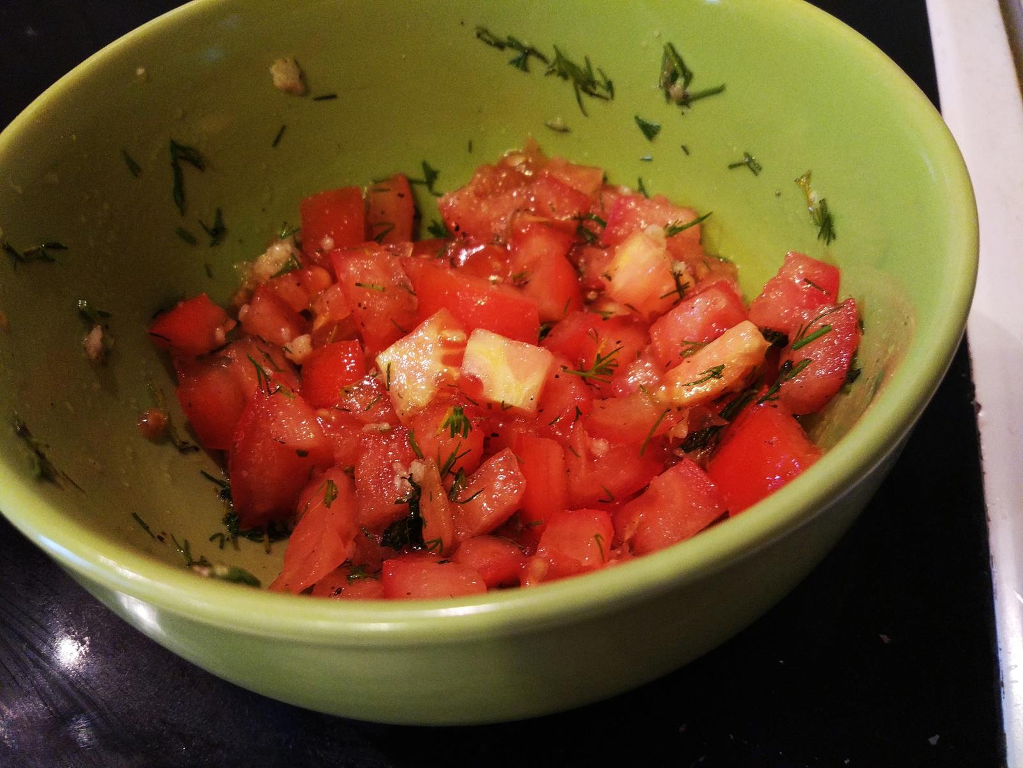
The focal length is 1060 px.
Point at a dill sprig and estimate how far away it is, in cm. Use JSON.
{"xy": [818, 210], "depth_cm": 16.1}
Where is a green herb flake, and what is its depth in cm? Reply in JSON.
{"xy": [179, 173], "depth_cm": 17.6}
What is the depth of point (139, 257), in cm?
17.3
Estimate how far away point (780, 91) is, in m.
0.162
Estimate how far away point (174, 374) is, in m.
0.176
